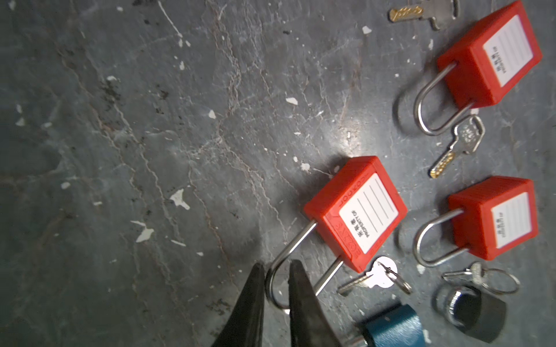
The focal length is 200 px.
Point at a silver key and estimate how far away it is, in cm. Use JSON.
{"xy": [443, 12], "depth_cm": 12.6}
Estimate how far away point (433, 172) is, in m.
0.133
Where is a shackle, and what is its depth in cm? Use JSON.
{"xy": [305, 232], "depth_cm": 10.1}
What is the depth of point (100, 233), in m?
0.099
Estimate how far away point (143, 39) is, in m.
0.096
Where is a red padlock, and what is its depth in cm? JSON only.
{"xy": [358, 208], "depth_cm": 9.9}
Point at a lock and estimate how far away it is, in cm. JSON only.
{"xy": [493, 213], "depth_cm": 12.2}
